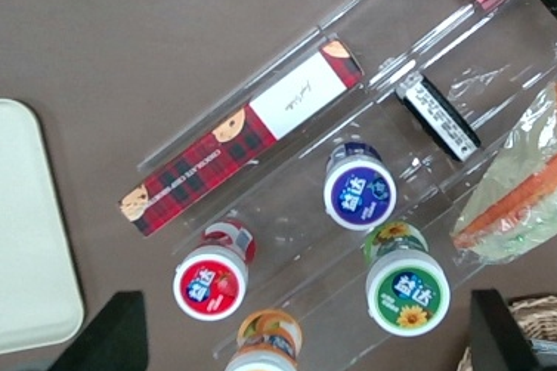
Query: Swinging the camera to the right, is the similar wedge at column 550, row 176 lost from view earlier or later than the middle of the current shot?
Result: Later.
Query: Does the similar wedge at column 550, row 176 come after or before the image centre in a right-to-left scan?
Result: Before.
